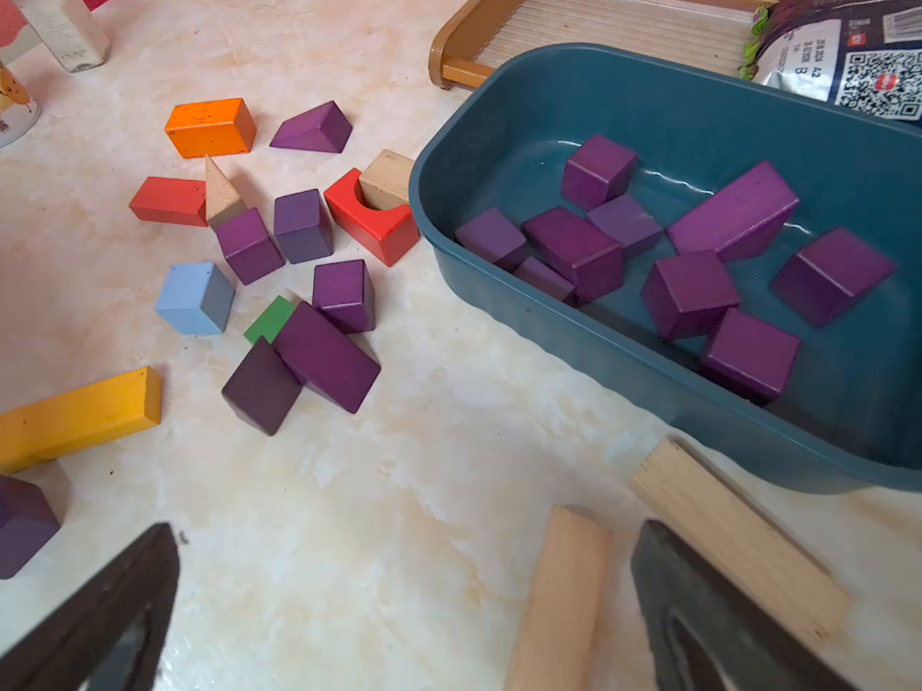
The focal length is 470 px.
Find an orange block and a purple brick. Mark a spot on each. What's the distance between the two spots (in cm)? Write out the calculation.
Orange block: pixel (213, 128), depth: about 36.1 cm
Purple brick: pixel (735, 223), depth: about 24.6 cm
Offset across the image: about 32.9 cm
Depth offset = 36.1 - 24.6 = 11.5 cm
Total distance = sqrt(offset across the image^2 + depth offset^2) = sqrt(32.9^2 + 11.5^2) = 34.9 cm
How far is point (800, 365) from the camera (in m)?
0.227
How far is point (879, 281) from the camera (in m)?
0.216
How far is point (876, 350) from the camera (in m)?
0.224
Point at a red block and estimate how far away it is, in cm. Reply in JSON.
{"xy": [171, 200], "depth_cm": 34.1}
